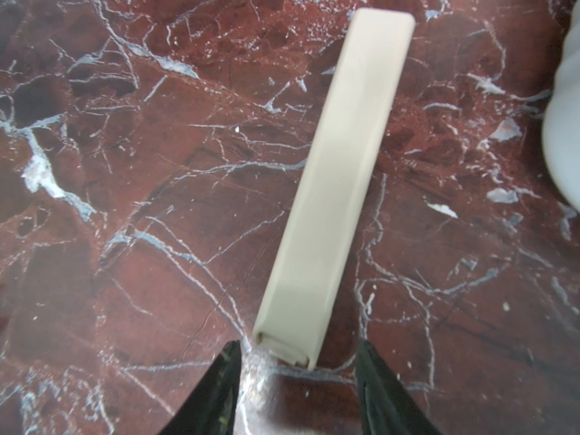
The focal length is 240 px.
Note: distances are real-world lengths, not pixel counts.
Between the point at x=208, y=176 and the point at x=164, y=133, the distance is 4.2 cm.
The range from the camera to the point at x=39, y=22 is 19.3 cm.
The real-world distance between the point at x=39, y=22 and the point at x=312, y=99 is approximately 22.9 cm.
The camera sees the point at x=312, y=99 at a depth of 14.1 cm.
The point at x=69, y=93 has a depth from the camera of 17.5 cm.
